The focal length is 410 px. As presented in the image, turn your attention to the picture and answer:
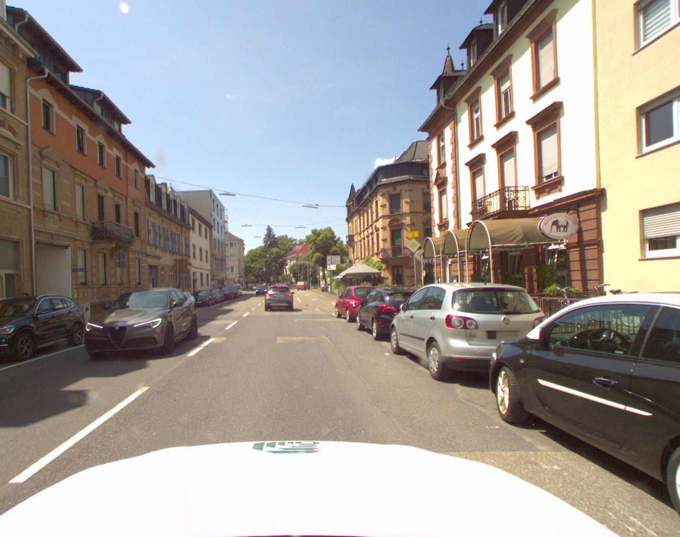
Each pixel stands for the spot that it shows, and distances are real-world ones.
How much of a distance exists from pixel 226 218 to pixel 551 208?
197 ft

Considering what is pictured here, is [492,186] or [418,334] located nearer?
[418,334]

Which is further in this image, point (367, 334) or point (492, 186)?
point (492, 186)

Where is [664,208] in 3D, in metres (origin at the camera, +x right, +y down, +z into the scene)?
(8.04, -1.46, 11.90)

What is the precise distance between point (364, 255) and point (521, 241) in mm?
38588

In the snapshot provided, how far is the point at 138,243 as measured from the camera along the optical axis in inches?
1070

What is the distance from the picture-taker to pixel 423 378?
6.88 meters

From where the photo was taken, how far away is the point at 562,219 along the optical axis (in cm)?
1430

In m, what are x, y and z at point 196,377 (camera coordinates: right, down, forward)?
(-2.46, 1.83, 6.67)

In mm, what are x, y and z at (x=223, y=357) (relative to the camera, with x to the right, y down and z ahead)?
(-2591, 1915, 8658)

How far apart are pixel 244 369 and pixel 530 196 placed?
14022mm

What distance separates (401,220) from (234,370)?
115ft

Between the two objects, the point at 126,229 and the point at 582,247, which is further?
the point at 126,229

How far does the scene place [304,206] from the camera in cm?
3300

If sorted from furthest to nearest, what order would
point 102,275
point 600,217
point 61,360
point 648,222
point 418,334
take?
point 102,275
point 600,217
point 648,222
point 61,360
point 418,334

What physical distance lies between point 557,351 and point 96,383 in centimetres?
651

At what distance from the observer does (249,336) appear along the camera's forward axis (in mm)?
12381

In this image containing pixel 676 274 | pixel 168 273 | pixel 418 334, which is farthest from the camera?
pixel 168 273

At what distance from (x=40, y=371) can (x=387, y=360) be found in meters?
6.99

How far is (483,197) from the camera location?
62.3ft

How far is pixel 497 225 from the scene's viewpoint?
15030 millimetres

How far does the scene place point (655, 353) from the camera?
10.6 feet

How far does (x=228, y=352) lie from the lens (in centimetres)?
929
